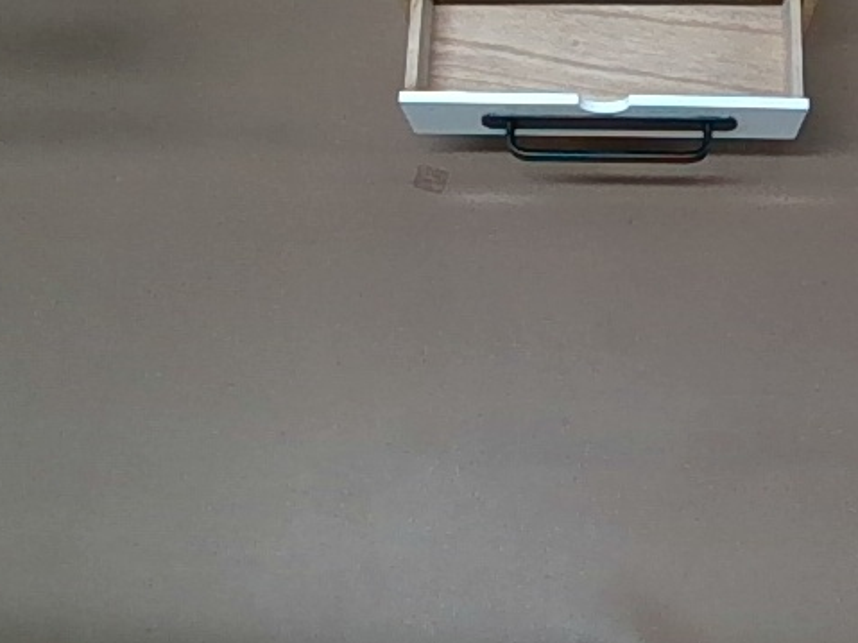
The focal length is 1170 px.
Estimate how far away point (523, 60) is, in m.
1.012
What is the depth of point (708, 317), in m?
1.067
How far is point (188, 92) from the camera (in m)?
1.140
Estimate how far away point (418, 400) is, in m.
1.043
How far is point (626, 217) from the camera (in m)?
1.101
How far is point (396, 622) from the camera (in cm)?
98.2
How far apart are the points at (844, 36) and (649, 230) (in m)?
0.280
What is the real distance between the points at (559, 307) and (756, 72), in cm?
28.0
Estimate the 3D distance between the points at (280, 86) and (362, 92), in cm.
8.1
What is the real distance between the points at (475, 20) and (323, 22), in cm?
22.2
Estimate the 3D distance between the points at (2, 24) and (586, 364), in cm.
67.5
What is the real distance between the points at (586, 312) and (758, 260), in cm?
16.7
